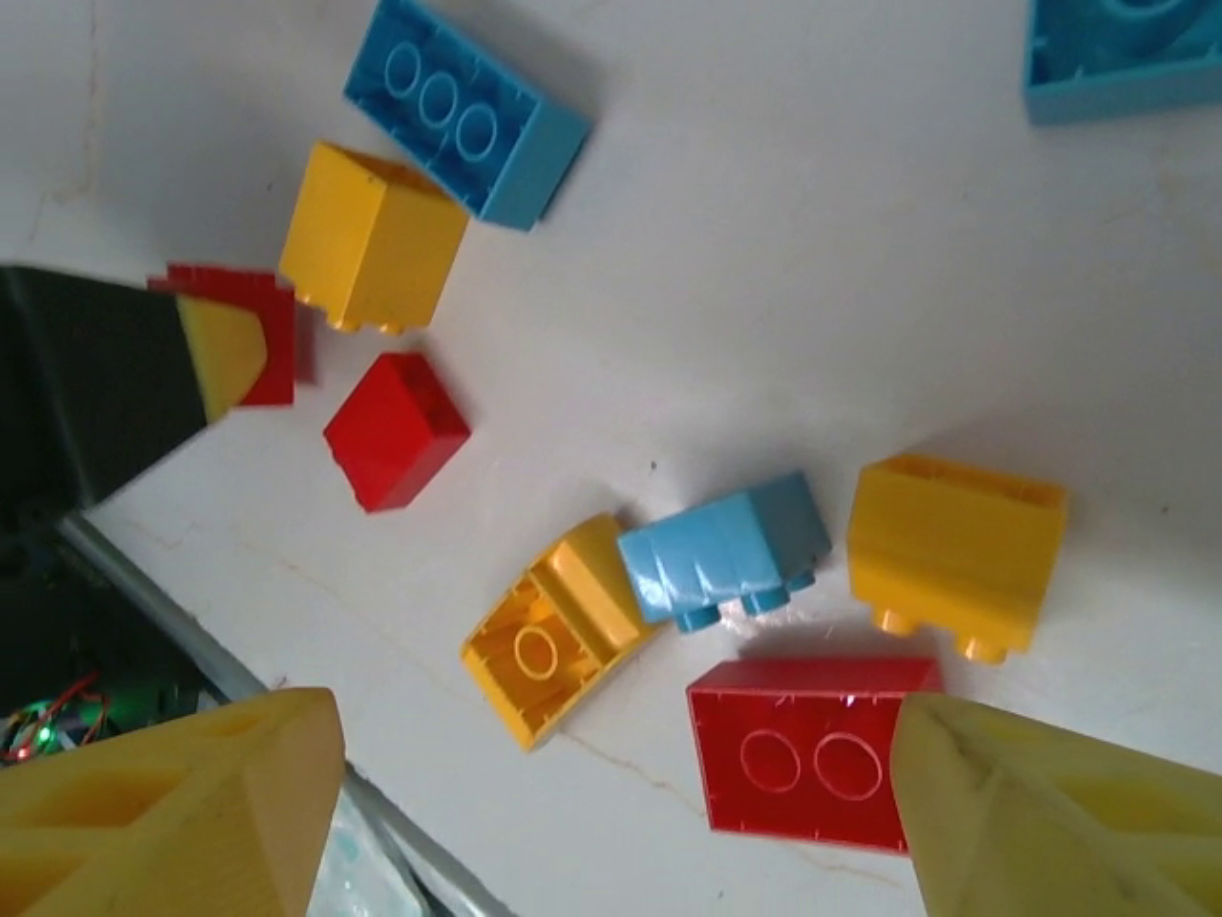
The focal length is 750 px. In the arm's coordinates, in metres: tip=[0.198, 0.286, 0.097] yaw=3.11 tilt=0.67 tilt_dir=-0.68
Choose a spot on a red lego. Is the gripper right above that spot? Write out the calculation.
Red lego: at (795, 734)
Where the gripper would land: (781, 614)
Gap right in the picture ≈ 0.001 m
Gap up in the picture ≈ -0.026 m
Picture right, in the arm's axes = (cos(yaw), sin(yaw)) = (cos(3.11), sin(3.11)) = (-1.000, 0.032)
Picture up, in the arm's axes = (-sin(yaw), cos(yaw)) = (-0.032, -1.000)
Move = gap right × picture right + gap up × picture up = 0.001 × (-1.000, 0.032) + (-0.026) × (-0.032, -1.000) = (0.000, 0.026) m
Goal = tip + move = (0.198, 0.286) + (0.000, 0.026) = (0.198, 0.312) m
Distance to move = √(0.000² + 0.026²) = 0.026 m
Lined up (within 0.02 m)? 0.026 ≥ 0.02, so no
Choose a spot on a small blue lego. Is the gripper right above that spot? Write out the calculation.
Small blue lego: at (749, 545)
Where the gripper would land: (781, 614)
Gap right in the picture ≈ -0.005 m
Gap up in the picture ≈ 0.014 m
Picture right, in the arm's axes = (cos(yaw), sin(yaw)) = (cos(3.11), sin(3.11)) = (-1.000, 0.032)
Picture up, in the arm's axes = (-sin(yaw), cos(yaw)) = (-0.032, -1.000)
Move = gap right × picture right + gap up × picture up = -0.005 × (-1.000, 0.032) + 0.014 × (-0.032, -1.000) = (0.005, -0.014) m
Goal = tip + move = (0.198, 0.286) + (0.005, -0.014) = (0.203, 0.272) m
Distance to move = √(0.005² + (-0.014)²) = 0.015 m
Lined up (within 0.02 m)? 0.015 < 0.02, so yes
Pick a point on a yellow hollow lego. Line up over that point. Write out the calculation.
Yellow hollow lego: at (951, 543)
Where the gripper would land: (781, 614)
Gap right in the picture ≈ 0.029 m
Gap up in the picture ≈ 0.018 m
Picture right, in the arm's axes = (cos(yaw), sin(yaw)) = (cos(3.11), sin(3.11)) = (-1.000, 0.032)
Picture up, in the arm's axes = (-sin(yaw), cos(yaw)) = (-0.032, -1.000)
Move = gap right × picture right + gap up × picture up = 0.029 × (-1.000, 0.032) + 0.018 × (-0.032, -1.000) = (-0.030, -0.017) m
Goal = tip + move = (0.198, 0.286) + (-0.030, -0.017) = (0.168, 0.269) m
Distance to move = √((-0.030)² + (-0.017)²) = 0.034 m
Lined up before moving (within 0.02 m)? 0.034 ≥ 0.02, so no
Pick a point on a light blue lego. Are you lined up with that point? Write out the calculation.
Light blue lego: at (489, 138)
Where the gripper would land: (781, 614)
Gap right in the picture ≈ -0.079 m
Gap up in the picture ≈ 0.105 m
Picture right, in the arm's axes = (cos(yaw), sin(yaw)) = (cos(3.11), sin(3.11)) = (-1.000, 0.032)
Picture up, in the arm's axes = (-sin(yaw), cos(yaw)) = (-0.032, -1.000)
Move = gap right × picture right + gap up × picture up = -0.079 × (-1.000, 0.032) + 0.105 × (-0.032, -1.000) = (0.076, -0.108) m
Goal = tip + move = (0.198, 0.286) + (0.076, -0.108) = (0.274, 0.178) m
Distance to move = √(0.076² + (-0.108)²) = 0.132 m
Lined up (within 0.02 m)? 0.132 ≥ 0.02, so no
